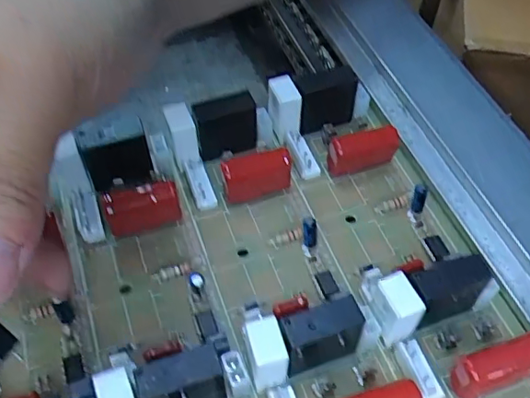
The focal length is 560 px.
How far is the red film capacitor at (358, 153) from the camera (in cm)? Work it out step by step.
Opposite edges: (327, 159), (400, 141)
Actual size ≈ 3.0 cm
Size in the image = √((400 − 327)² + (159 − 141)²) = 75 px
Distance from the camera = focal length × actual size / size in the image = 560 × 3.0 / 75 = 22.4 cm
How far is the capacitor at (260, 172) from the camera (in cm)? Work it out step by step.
Opposite edges: (223, 182), (291, 168)
Actual size ≈ 2.7 cm
Size in the image = √((291 − 223)² + (182 − 168)²) = 69 px
Distance from the camera = focal length × actual size / size in the image = 560 × 2.7 / 69 = 21.9 cm
